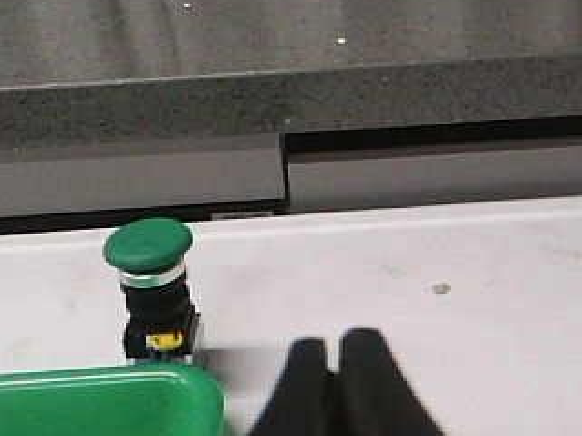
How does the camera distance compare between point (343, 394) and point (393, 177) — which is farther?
point (393, 177)

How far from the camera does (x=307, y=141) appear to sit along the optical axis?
1.825 ft

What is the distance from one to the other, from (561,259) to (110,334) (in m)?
0.247

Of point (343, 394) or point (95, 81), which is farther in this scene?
point (95, 81)

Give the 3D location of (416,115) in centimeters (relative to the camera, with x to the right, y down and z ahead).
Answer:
(7.4, -6.0, 52.3)

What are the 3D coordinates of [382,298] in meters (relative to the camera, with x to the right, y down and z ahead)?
(0.049, 0.043, 0.480)

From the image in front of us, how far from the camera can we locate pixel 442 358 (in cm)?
43.1

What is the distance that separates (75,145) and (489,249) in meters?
0.251

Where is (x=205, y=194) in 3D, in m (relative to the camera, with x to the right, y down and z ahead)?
(-0.054, -0.015, 0.570)

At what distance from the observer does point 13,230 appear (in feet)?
1.922

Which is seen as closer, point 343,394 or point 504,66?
point 343,394

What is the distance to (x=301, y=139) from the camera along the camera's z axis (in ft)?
1.819

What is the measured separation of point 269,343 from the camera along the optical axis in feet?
1.489

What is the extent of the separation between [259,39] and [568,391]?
11.72 inches

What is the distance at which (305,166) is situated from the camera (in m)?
0.560

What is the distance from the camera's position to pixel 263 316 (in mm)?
475

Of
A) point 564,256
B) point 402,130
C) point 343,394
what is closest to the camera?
point 343,394

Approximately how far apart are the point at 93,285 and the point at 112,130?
91 mm

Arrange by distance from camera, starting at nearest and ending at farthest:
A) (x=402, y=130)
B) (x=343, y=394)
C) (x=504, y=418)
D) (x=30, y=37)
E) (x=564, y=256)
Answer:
(x=343, y=394), (x=504, y=418), (x=564, y=256), (x=402, y=130), (x=30, y=37)

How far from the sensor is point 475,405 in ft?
1.315

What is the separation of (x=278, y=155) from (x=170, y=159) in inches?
2.61

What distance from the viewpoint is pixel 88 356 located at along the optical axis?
45.9cm

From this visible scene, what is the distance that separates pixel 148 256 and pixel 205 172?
180 mm
